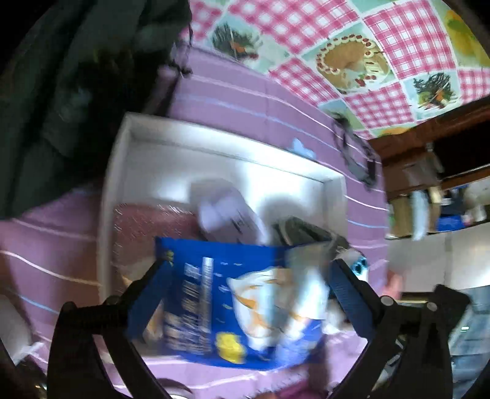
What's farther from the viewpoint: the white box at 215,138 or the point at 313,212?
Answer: the point at 313,212
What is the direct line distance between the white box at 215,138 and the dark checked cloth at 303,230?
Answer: about 0.129 metres
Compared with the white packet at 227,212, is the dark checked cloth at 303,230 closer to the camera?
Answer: no
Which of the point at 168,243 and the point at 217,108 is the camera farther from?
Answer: the point at 217,108
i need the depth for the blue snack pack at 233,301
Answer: about 0.119 metres
